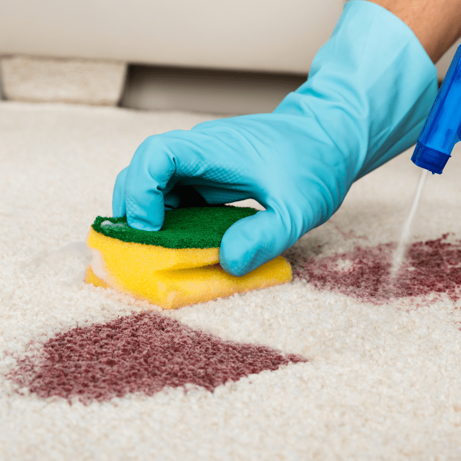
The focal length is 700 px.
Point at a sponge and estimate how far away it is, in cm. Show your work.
Location: (173, 257)
Opposite edges: (93, 255), (287, 263)
Size in the image = sqrt((287 - 93)**2 + (263 - 255)**2) = 194 px
True size ~ 9.0 cm
Distance = focal length * true size / size in the image = 700 * 9.0 / 194 = 32.5 cm
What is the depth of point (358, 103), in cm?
39.2
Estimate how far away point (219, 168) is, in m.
0.350
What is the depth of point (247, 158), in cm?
35.5
